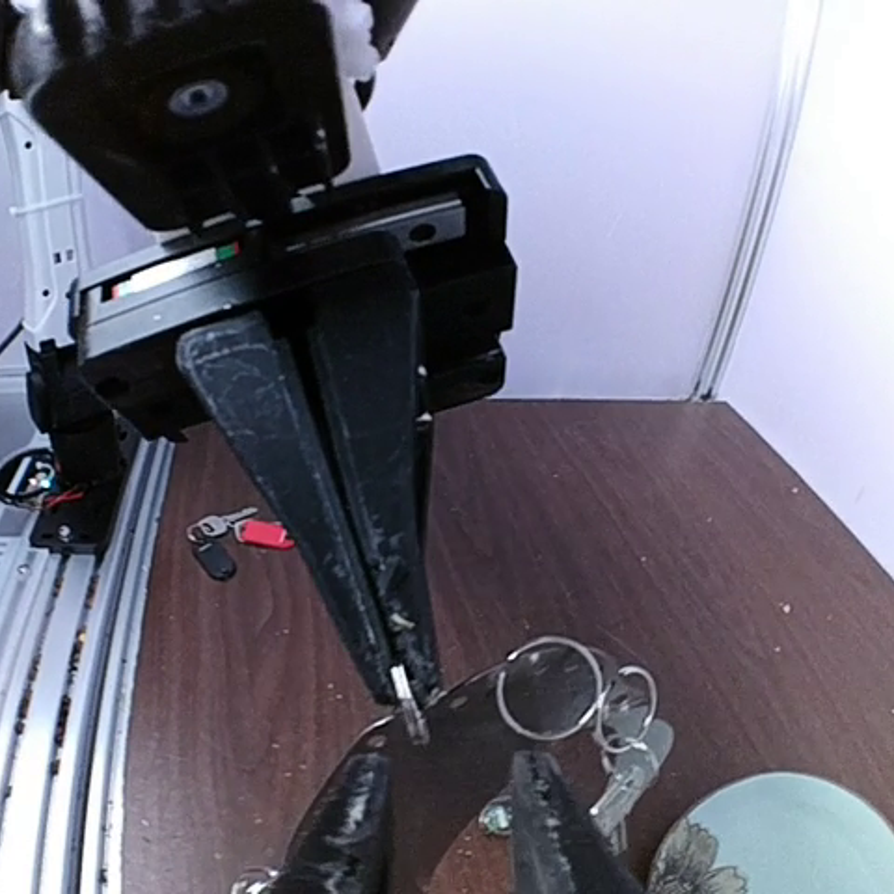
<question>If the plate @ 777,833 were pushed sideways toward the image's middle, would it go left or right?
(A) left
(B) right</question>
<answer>A</answer>
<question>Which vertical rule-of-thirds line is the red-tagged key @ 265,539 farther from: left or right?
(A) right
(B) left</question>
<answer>A</answer>
